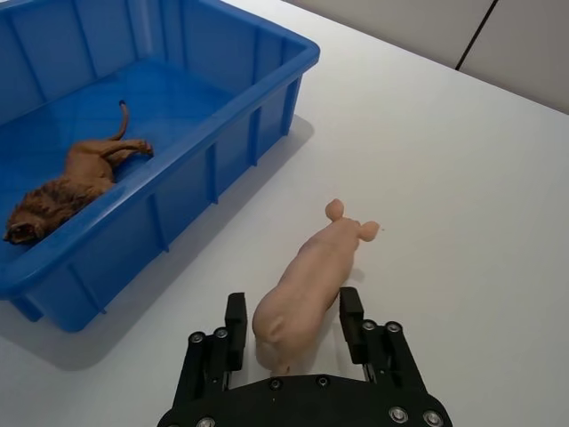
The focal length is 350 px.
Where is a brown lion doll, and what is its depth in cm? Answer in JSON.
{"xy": [72, 182], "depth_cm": 18.4}
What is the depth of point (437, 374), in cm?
18.6
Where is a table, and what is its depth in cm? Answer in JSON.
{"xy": [444, 178], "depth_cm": 28.8}
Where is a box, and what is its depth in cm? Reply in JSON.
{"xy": [302, 58], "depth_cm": 23.4}
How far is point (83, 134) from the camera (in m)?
0.250
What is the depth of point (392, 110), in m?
0.340
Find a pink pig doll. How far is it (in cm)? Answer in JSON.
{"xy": [311, 268], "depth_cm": 16.1}
